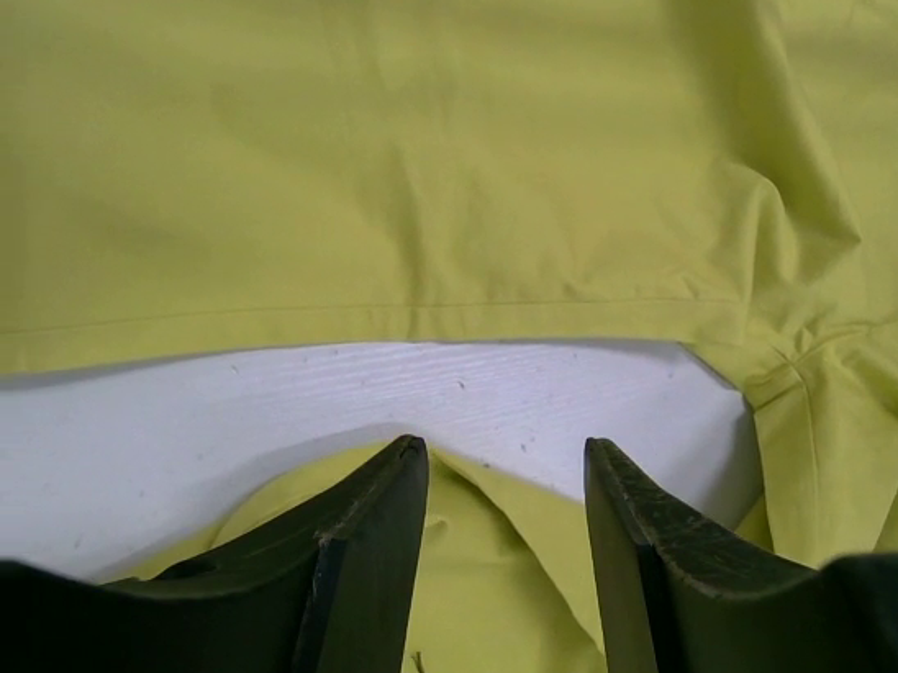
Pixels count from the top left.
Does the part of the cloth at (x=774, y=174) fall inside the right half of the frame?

yes

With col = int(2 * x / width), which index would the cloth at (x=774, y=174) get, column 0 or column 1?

column 1

